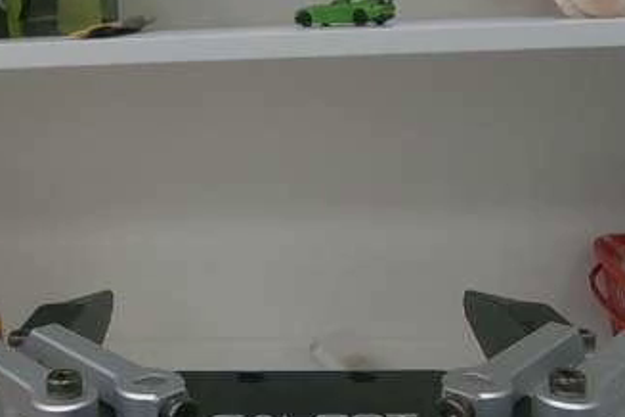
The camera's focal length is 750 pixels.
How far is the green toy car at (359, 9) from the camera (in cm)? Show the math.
Real size ≈ 8.0 cm
Opposite edges: (296, 12), (396, 8)
Size in the image = √((396 - 296)² + (12 - 8)²) = 100 px
Distance = focal length · real size / size in the image = 750 · 8.0 / 100 = 60.0 cm
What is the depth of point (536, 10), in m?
0.749
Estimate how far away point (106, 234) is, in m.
0.825
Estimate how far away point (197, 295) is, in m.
0.829
